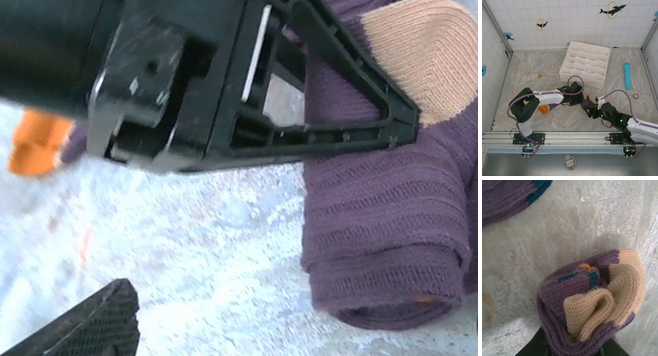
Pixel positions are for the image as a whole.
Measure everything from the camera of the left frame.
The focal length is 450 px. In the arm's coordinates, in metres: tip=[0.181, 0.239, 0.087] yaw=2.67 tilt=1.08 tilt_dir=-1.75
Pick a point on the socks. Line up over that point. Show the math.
Socks: at (410, 197)
Where the gripper would land: (420, 348)
Offset right in the image ≈ 0.014 m (as if seen from straight overhead; perspective puts the point's pixel left of the landing spot)
Offset up in the image ≈ 0.038 m
Image right, in the arm's axes = (cos(yaw), sin(yaw)) = (cos(2.67), sin(2.67)) = (-0.891, 0.454)
Image up, in the arm's axes = (-sin(yaw), cos(yaw)) = (-0.454, -0.891)
Move = offset right × image right + offset up × image up = 0.014 × (-0.891, 0.454) + 0.038 × (-0.454, -0.891) = (-0.030, -0.028) m
New position = tip + move = (0.181, 0.239) + (-0.030, -0.028) = (0.151, 0.211) m
Distance to move = √((-0.030)² + (-0.028)²) = 0.041 m
Lined up before the move (within 0.02 m)? 0.041 ≥ 0.02, so no
